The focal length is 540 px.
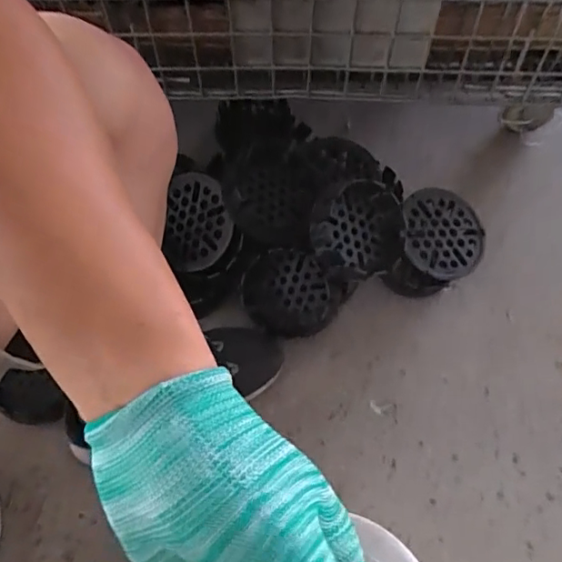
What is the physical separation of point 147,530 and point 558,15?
2.261ft

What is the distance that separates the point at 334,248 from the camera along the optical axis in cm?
69.0

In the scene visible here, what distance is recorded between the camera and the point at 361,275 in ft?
2.257

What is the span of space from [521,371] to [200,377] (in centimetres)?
63.7

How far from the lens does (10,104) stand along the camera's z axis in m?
0.237

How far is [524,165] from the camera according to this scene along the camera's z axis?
894 mm

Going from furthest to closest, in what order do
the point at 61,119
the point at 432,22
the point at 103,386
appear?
the point at 432,22, the point at 61,119, the point at 103,386

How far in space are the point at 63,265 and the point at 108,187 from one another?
4.1 centimetres

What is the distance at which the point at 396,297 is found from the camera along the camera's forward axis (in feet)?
2.548

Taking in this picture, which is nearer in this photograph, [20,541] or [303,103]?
[20,541]

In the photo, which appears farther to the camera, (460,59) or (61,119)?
(460,59)

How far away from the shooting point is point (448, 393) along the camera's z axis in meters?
0.724

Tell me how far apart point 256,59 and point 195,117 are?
0.608 feet

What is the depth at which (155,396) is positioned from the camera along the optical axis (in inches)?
8.15

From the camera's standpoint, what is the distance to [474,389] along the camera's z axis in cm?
72.6

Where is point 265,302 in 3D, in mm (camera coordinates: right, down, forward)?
(-21, 30, 748)

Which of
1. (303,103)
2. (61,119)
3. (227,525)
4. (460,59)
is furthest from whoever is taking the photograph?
(303,103)

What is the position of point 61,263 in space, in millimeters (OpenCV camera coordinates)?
(-90, -7, 221)

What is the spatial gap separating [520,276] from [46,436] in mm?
693

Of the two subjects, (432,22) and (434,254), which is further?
(434,254)

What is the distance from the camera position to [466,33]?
26.87 inches

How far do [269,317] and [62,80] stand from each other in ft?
1.728

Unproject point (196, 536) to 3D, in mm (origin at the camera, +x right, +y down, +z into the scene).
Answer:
(-29, 88, 184)
